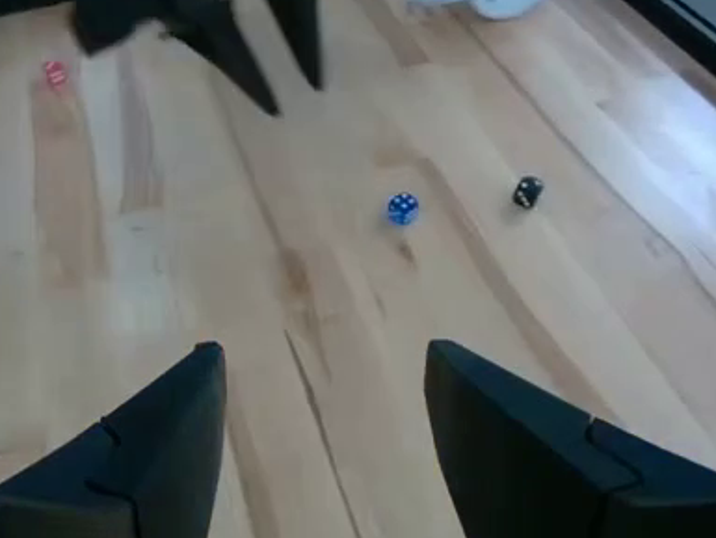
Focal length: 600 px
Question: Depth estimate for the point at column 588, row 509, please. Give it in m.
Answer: Roughly 0.064 m.

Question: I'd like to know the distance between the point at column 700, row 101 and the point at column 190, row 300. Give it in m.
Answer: approx 0.379 m

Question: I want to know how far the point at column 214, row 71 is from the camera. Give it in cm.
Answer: About 46.6 cm from the camera.

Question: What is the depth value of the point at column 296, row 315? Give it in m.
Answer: Close to 0.337 m.

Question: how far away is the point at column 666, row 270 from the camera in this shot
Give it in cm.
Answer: Roughly 36.7 cm.

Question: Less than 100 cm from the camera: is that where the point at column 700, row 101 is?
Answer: Yes.

